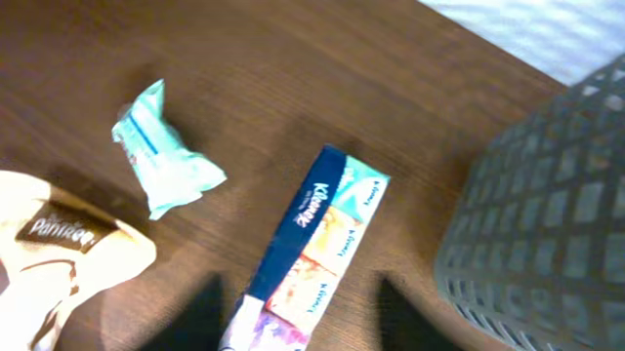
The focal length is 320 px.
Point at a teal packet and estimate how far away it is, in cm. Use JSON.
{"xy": [177, 174], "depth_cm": 28.6}
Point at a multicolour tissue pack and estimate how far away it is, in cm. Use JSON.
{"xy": [311, 250], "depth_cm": 28.5}
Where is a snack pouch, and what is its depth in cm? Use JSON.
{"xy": [72, 252], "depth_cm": 26.3}
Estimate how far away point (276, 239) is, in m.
0.283
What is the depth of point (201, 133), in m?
0.348
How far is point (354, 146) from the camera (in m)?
0.376
